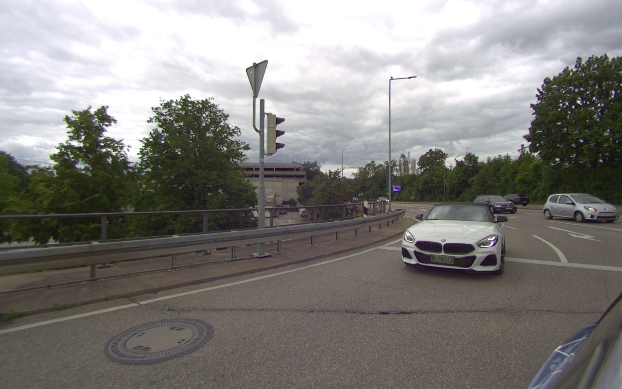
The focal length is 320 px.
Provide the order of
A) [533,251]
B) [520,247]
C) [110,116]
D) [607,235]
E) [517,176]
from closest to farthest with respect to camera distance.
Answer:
[533,251] < [520,247] < [607,235] < [110,116] < [517,176]

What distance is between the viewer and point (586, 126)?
108 feet

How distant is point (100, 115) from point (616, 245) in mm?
28081

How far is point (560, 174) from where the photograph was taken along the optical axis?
132 feet

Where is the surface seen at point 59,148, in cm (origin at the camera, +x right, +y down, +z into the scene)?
(-1579, -257, 2048)

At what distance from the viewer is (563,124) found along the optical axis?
3473 centimetres

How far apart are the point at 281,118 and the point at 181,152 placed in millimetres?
14399

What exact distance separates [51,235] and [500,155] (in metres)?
61.2

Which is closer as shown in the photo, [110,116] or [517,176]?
[110,116]

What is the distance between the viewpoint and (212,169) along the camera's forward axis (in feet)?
74.7

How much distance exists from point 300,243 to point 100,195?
1774 cm

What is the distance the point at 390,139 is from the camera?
27391 mm

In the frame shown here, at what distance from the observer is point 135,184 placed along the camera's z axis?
21.5 meters

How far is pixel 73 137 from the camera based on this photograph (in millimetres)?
22984

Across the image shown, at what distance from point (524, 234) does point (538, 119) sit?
32.2 m

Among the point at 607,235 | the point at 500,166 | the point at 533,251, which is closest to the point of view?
the point at 533,251

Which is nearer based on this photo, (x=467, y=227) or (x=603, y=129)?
(x=467, y=227)

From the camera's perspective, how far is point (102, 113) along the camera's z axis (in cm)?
2302

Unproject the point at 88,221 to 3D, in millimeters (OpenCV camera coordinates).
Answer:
(-14339, 1954, 21157)

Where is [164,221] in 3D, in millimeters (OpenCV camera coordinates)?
(-8566, 1786, 19387)

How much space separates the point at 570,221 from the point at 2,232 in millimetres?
35899

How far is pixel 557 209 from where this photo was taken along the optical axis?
18075 mm

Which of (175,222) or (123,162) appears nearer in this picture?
(175,222)
